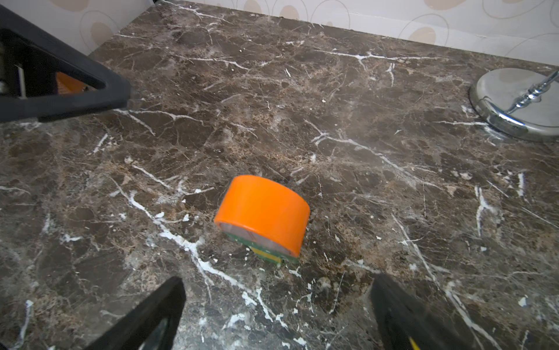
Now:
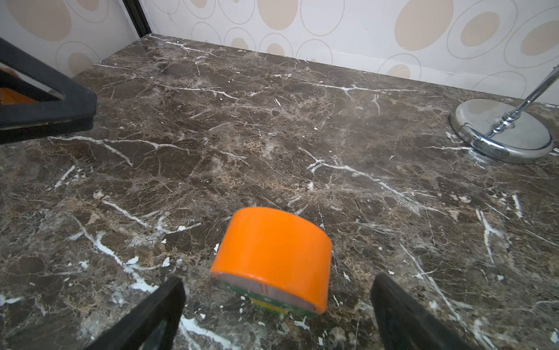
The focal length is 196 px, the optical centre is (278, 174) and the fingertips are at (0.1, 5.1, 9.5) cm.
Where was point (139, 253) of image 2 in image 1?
[164, 209]
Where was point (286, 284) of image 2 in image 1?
[266, 235]
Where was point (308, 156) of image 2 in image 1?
[314, 129]
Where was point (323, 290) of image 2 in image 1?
[298, 240]
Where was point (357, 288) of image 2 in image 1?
[345, 248]
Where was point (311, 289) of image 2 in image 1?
[289, 240]
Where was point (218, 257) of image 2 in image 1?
[219, 211]
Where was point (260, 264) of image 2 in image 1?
[249, 221]
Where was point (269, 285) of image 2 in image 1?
[255, 233]
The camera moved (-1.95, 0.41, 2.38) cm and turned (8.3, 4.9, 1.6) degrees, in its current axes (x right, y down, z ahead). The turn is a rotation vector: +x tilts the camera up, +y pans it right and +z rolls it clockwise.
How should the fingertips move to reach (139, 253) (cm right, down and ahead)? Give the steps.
In image 1: (164, 209)
Lens distortion: small
Corrected for the turn = (164, 209) rotated by (-8.3, -4.9, -1.6) degrees = (137, 246)
Parallax in y = 246 − 253 = -7 px, too small to triangulate
Depth by eye ≈ 23.3 cm
Right of the camera ≈ -16.6 cm
Down from the camera ≈ 8.8 cm
Offset = (right, down, depth) − fingertips = (-16.6, 8.8, 23.3) − (0.1, 5.1, 9.5) = (-16.7, 3.7, 13.8) cm
Would closing now pinch that exact spot? no
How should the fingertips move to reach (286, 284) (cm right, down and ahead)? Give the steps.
In image 1: (266, 235)
Lens distortion: small
Corrected for the turn = (266, 235) rotated by (-8.3, -4.9, -1.6) degrees = (250, 269)
Parallax in x = 250 − 286 = -36 px
Pixels from centre = 250 − 278 = -28 px
Depth = (focal length × move right − pixels from centre × move ahead) / parallax = (196 × (-1.95) − (-28) × 2.38) / (-36) = (-382.2 − (-66.64)) / (-36) = -315.56 / (-36) = 8.8 cm
Right of the camera ≈ 0.3 cm
Down from the camera ≈ 4.6 cm
Offset = (right, down, depth) − fingertips = (0.3, 4.6, 8.8) − (0.1, 5.1, 9.5) = (0.2, -0.5, -0.7) cm
Would closing now pinch that exact spot? yes
